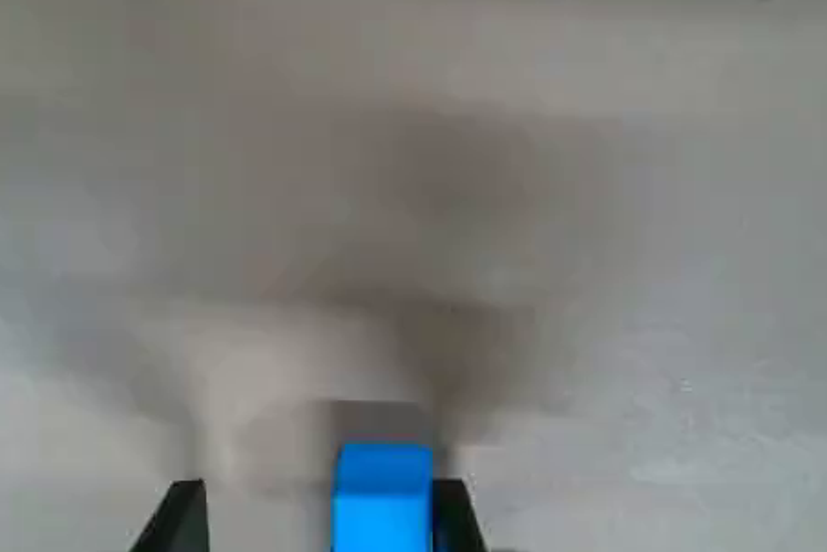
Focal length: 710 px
whats the distance gripper tips -> the blue cube at column 382, row 520
Use centimeters. Reply in plain English. Answer: Straight-line range from the fingertips to the blue cube at column 382, row 520: 2.4 cm.
